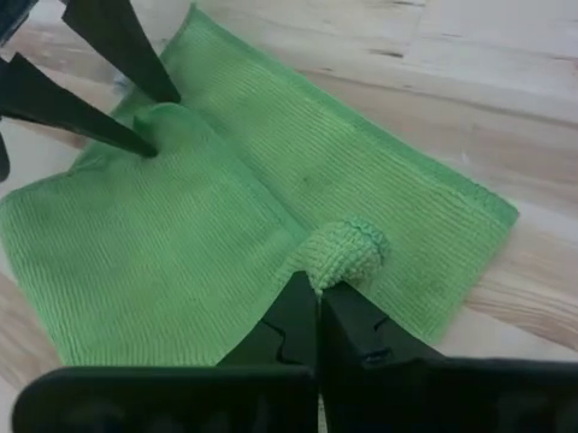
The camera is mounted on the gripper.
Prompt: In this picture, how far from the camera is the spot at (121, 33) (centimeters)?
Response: 17.7cm

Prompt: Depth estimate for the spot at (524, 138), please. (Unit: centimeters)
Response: 15.3cm

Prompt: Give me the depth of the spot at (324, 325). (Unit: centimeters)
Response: 8.2cm

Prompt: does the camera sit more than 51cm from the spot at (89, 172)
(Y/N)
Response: N

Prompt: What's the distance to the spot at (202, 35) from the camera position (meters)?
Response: 0.216m

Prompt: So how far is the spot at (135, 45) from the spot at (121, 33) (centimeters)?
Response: 0.8cm

